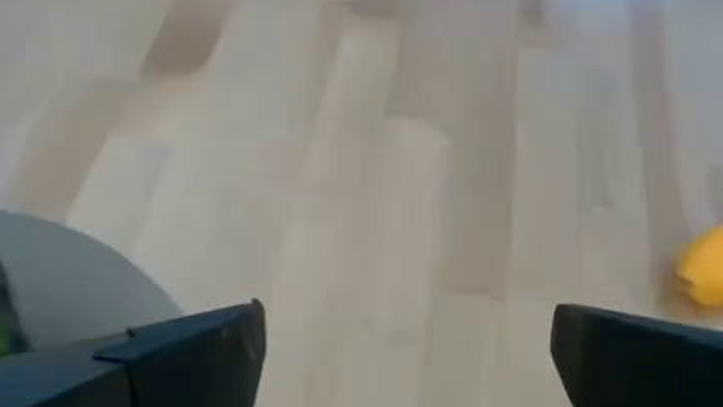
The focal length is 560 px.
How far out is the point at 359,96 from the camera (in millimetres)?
421

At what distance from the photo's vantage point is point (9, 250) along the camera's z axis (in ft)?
1.09

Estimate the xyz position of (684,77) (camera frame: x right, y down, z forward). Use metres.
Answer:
(0.263, -0.101, 0.455)

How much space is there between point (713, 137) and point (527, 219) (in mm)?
175

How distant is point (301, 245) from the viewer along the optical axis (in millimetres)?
349

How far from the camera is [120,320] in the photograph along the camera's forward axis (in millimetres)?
314

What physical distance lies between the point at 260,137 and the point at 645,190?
0.894 ft

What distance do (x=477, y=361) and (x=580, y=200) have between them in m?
0.14

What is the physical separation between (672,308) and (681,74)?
0.715ft

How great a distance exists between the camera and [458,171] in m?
0.39

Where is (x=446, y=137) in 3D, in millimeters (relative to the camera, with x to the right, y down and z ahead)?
(62, -47, 404)

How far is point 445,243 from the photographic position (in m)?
0.35

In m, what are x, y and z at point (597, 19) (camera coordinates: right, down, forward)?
(0.205, -0.159, 0.490)

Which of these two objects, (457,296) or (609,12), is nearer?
(457,296)

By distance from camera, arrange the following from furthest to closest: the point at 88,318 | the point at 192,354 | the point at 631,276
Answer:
1. the point at 631,276
2. the point at 88,318
3. the point at 192,354

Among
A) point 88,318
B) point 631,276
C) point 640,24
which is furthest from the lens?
point 640,24

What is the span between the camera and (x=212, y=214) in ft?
1.17

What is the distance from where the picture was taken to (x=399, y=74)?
0.44 metres

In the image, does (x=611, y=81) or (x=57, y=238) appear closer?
(x=57, y=238)

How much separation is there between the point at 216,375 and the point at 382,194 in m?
0.29

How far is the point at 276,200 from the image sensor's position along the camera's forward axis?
1.198ft

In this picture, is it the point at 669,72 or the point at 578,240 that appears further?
the point at 669,72

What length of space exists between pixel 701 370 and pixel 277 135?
34.7 cm
